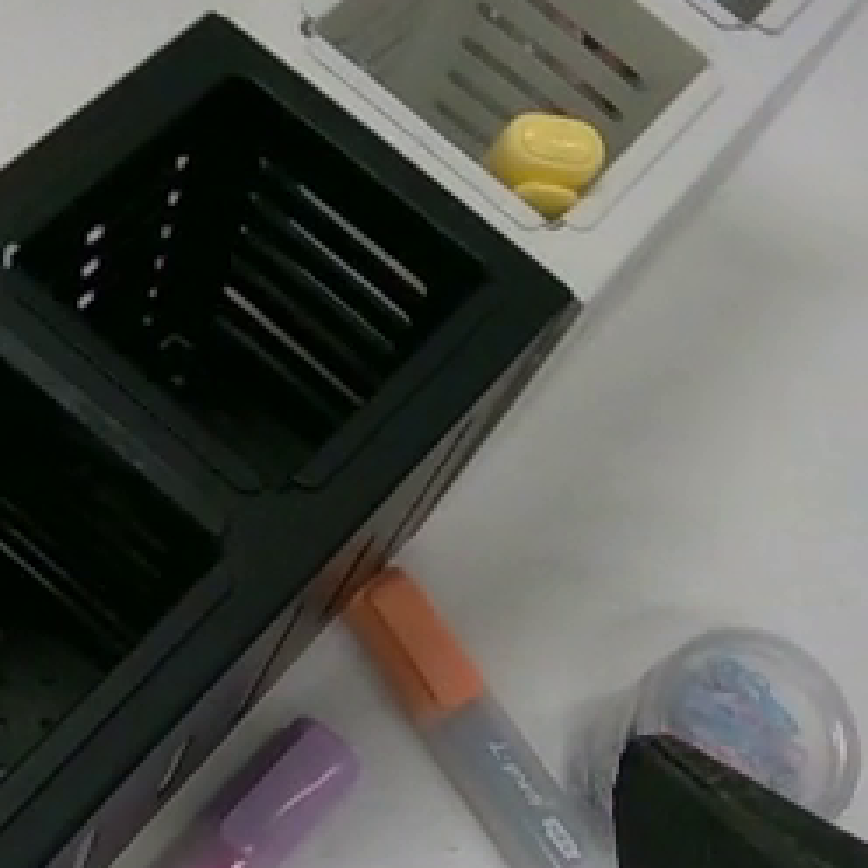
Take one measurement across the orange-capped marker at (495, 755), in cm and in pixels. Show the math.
Real size ≈ 2.4 cm
Opposite edges: (452, 786), (524, 736)
Apparent size = √((524 − 452)² + (786 − 736)²) = 88 px
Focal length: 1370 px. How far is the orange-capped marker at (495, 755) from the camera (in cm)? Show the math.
Depth = focal length × real size / apparent size = 1370 × 2.4 / 88 = 37.4 cm
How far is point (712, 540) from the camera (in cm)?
43.6
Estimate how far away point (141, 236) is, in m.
0.318
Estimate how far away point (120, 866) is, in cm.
35.7
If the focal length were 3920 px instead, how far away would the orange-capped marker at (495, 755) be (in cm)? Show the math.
Depth = focal length × real size / apparent size = 3920 × 2.4 / 88 = 106.9 cm
